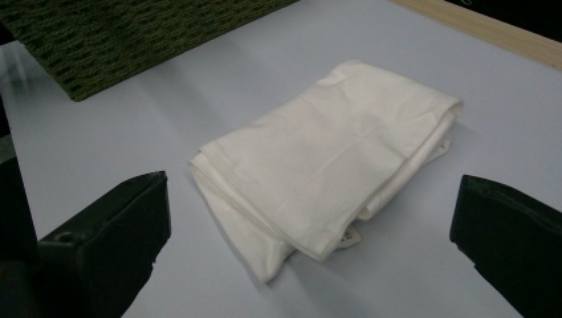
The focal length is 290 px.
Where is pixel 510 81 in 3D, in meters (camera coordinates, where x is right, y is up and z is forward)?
(0.245, 0.083, 0.305)

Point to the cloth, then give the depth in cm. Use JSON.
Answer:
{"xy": [332, 151], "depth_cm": 23.9}

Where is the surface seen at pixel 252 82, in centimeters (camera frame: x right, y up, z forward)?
(-3.3, 8.9, 33.6)

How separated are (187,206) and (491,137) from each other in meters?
0.28

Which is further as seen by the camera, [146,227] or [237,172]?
[237,172]

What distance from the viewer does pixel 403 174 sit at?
0.21m

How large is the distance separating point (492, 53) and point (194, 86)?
0.35 m

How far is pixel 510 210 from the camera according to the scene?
0.07m

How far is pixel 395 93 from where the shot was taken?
0.26m

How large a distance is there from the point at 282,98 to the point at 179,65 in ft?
0.49

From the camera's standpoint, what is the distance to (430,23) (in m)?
0.38

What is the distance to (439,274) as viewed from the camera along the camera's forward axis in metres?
0.20

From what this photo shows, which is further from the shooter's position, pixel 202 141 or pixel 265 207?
pixel 202 141

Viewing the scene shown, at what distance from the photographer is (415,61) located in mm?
336

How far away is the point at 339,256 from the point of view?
0.21 m

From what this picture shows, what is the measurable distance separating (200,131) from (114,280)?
0.819 ft

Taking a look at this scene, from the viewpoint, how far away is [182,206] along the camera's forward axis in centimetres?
24.8
